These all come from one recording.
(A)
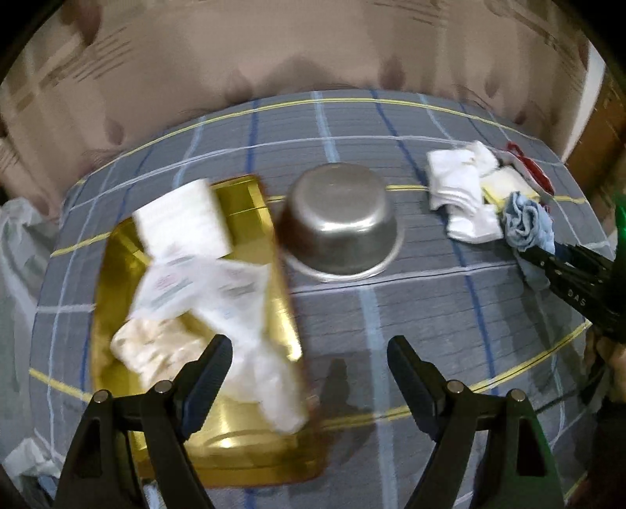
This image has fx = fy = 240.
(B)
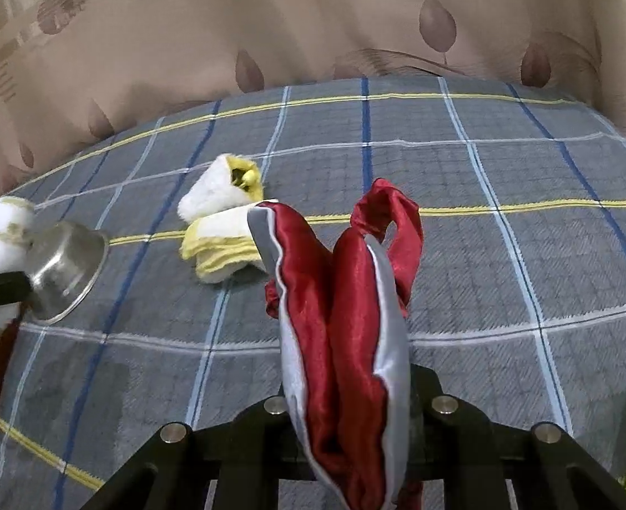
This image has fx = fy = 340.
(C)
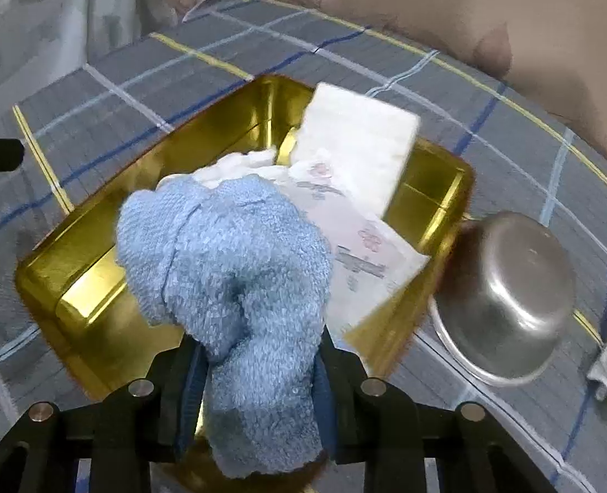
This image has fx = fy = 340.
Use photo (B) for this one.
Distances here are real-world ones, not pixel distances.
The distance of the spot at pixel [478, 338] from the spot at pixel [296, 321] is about 14.0 centimeters.
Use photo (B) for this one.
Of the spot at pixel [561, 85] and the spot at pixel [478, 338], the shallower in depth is the spot at pixel [478, 338].
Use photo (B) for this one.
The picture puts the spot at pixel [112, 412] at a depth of 18.6 centimeters.
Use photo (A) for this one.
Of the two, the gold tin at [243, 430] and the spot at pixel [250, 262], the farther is the spot at pixel [250, 262].
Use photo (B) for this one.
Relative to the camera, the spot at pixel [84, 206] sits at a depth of 38.8 centimeters.
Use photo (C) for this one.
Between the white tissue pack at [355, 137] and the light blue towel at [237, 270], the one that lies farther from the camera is the white tissue pack.
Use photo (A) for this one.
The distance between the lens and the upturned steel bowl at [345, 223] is 18.1 centimeters.
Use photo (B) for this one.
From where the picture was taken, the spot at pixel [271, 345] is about 20.3 centimeters away.
